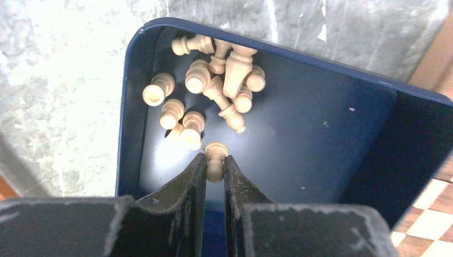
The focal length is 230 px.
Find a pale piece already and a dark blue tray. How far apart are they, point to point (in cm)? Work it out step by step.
Pale piece already: pixel (157, 90), depth ≈ 13.9 cm
Dark blue tray: pixel (345, 141), depth ≈ 18.9 cm
Gap across the image ≈ 14.3 cm
Depth gap = 18.9 - 13.9 = 5.0 cm
Straight-line distance = √(gap across the image² + depth gap²) = √(14.3² + 5.0²) = 15.1 cm
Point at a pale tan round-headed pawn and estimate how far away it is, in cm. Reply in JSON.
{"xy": [216, 151], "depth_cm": 14.3}
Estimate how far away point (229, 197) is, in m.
0.08
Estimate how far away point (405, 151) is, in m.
0.16
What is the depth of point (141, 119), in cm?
16.0
